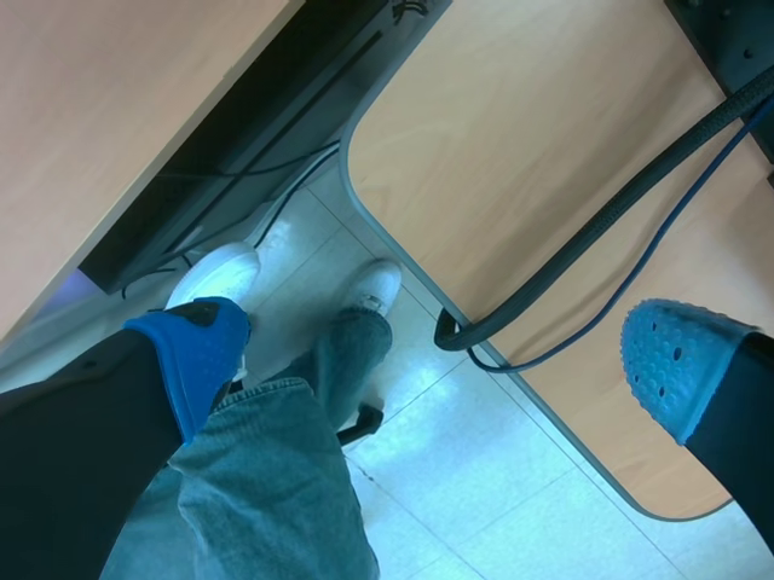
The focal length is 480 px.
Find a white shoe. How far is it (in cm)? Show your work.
Pixel: (375, 290)
Edge pixels: (365, 308), (389, 260)
Apparent size = √((389 − 365)² + (308 − 260)²) = 54 px
True size ≈ 12.0 cm
Distance from the camera = focal length × true size ÷ apparent size = 480 × 12.0 ÷ 54 = 106.7 cm
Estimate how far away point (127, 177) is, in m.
0.369
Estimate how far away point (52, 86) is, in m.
0.349
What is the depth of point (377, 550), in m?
1.341
